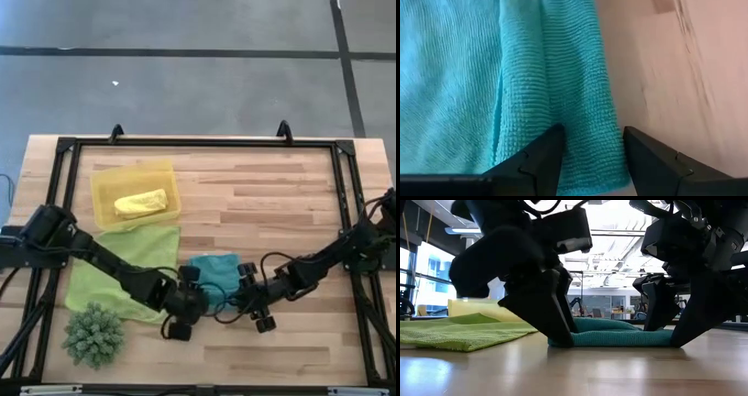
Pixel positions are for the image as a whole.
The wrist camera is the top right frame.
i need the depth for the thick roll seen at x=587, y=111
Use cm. Approx. 10.3 centimetres.
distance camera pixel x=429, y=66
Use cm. Approx. 13.2 centimetres.
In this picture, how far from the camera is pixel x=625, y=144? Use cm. Approx. 10.0 centimetres.
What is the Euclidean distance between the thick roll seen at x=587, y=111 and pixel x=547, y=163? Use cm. Approx. 4.0 centimetres.
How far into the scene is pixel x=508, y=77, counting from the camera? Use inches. Approx. 4.1 inches.
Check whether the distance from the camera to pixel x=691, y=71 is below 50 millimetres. No.
